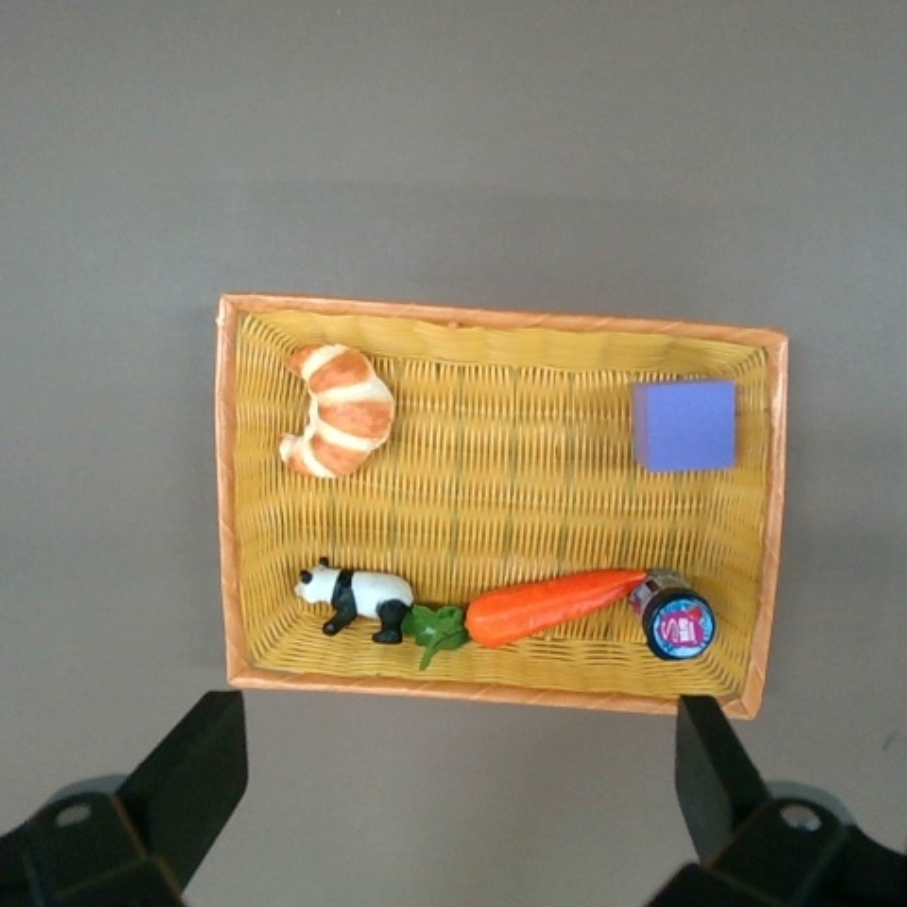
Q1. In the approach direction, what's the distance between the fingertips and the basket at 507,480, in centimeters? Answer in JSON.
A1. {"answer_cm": 41.3}

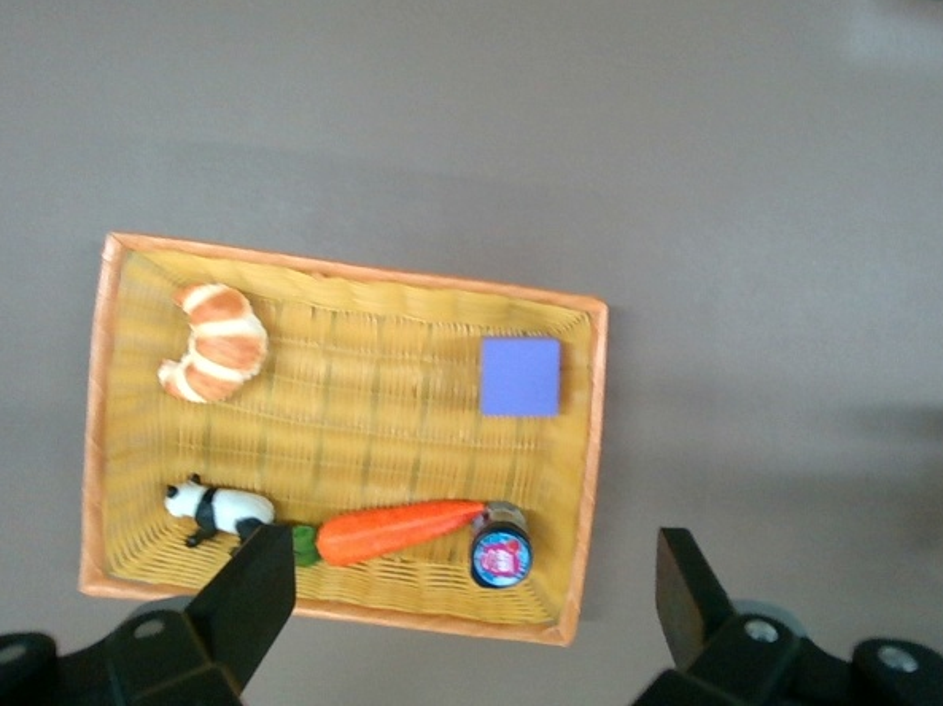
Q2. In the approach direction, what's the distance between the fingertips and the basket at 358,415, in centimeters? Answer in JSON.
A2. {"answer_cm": 37.4}

